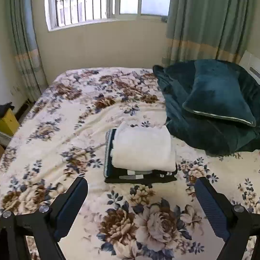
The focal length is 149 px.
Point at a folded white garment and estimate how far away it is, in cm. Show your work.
Pixel: (144, 147)
Endpoints: (112, 144), (174, 150)
Size in pixels = √((174 − 112)² + (150 − 144)²) = 62 px
True size ≈ 25.0 cm
Distance from the camera = focal length × true size / size in pixels = 149 × 25.0 / 62 = 60.1 cm
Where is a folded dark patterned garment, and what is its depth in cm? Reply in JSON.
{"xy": [139, 176], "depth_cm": 56.3}
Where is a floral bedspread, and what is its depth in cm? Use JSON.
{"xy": [62, 122], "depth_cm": 79.2}
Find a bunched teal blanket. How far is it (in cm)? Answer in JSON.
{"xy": [247, 132], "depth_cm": 64.0}
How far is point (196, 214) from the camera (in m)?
0.501
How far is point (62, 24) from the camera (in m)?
1.295
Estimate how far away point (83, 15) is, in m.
1.245
